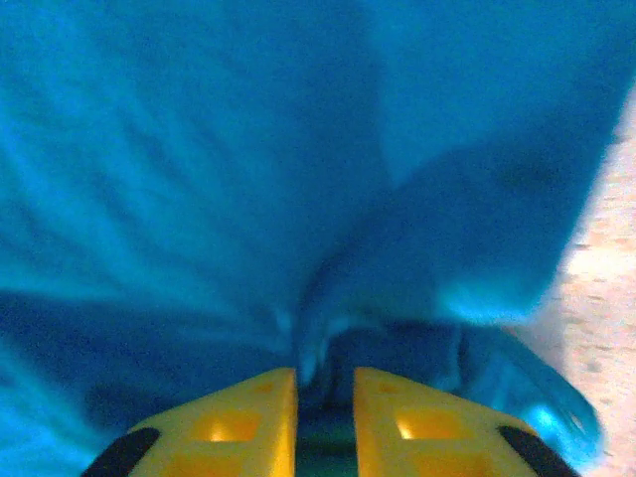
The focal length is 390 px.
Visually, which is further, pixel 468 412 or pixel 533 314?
pixel 533 314

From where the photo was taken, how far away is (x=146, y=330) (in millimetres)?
110

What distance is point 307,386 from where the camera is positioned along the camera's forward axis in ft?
0.342

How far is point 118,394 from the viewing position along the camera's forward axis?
113 millimetres

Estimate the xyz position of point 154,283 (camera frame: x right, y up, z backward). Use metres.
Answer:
(-0.045, -0.011, -0.106)

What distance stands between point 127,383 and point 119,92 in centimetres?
8.0

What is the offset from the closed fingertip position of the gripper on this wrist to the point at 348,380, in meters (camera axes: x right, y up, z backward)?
(0.006, -0.002, -0.011)

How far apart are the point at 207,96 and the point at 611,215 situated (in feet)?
0.356

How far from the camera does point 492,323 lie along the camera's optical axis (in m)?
0.109

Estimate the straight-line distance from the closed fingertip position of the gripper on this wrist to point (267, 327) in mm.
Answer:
25

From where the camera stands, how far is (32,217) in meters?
0.101

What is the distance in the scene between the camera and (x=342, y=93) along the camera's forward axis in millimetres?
93

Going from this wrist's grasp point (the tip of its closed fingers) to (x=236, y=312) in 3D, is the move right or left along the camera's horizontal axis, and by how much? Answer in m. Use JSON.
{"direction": "left", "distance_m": 0.025}

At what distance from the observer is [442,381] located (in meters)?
0.100

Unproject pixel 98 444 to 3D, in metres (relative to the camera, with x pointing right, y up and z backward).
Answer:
(-0.067, -0.061, -0.116)

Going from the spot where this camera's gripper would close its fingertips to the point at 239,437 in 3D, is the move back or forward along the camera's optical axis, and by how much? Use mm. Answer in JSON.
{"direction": "back", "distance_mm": 20}

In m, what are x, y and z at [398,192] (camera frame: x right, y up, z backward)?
(0.020, 0.013, -0.099)

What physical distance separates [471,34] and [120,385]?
0.131 metres

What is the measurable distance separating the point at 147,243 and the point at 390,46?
7.8 centimetres

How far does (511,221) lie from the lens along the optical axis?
9.9 centimetres

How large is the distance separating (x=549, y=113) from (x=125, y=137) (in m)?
0.105

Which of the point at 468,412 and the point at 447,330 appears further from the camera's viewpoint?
the point at 447,330

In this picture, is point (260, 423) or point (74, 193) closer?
point (260, 423)

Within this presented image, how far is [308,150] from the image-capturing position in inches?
3.83
